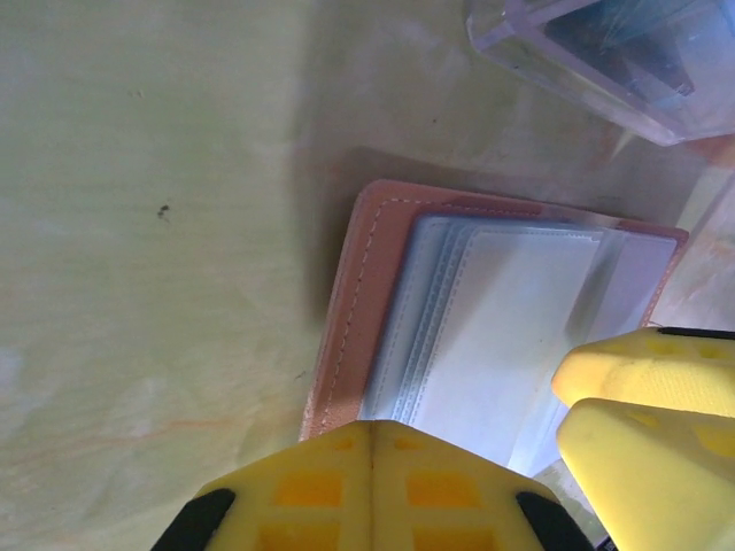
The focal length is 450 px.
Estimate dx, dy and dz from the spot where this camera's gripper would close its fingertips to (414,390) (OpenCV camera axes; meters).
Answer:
(0.009, -0.005, 0.003)

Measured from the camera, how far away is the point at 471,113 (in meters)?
0.091

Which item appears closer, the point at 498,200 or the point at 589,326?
the point at 498,200

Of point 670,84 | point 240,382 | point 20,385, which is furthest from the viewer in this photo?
point 670,84

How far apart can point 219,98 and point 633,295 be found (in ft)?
0.506

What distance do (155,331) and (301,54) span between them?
4.7cm

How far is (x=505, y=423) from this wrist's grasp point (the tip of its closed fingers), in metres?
0.055

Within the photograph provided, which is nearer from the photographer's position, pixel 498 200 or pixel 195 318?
pixel 195 318

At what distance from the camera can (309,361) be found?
0.300ft

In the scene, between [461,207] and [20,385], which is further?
[461,207]

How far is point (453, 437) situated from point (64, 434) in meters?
0.085

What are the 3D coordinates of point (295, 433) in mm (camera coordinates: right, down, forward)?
(-16, 34, 98)

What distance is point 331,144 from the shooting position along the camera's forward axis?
0.244 ft

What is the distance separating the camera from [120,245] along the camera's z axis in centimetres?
6.1

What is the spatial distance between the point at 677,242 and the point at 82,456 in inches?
7.64

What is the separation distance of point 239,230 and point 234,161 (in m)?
0.011

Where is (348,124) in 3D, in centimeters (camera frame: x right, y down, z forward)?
(-0.3, -2.5, 7.5)

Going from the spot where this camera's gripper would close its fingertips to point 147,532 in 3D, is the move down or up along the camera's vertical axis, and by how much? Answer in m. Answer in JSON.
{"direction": "down", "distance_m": 0.019}

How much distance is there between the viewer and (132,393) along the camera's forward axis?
0.071 metres

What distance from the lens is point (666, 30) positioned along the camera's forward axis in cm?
9.5

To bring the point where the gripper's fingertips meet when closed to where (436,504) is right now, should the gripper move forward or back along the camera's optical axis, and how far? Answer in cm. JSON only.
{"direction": "back", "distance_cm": 3.3}

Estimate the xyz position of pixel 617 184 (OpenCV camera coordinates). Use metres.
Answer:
(0.079, -0.029, 0.141)

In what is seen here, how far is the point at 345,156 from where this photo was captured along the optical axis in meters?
0.077

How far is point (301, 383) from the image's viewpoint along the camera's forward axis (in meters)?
0.093

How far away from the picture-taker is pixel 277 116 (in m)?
0.067

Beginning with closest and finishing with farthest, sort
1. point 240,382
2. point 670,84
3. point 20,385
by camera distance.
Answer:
point 20,385, point 240,382, point 670,84

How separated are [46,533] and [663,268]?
194 mm
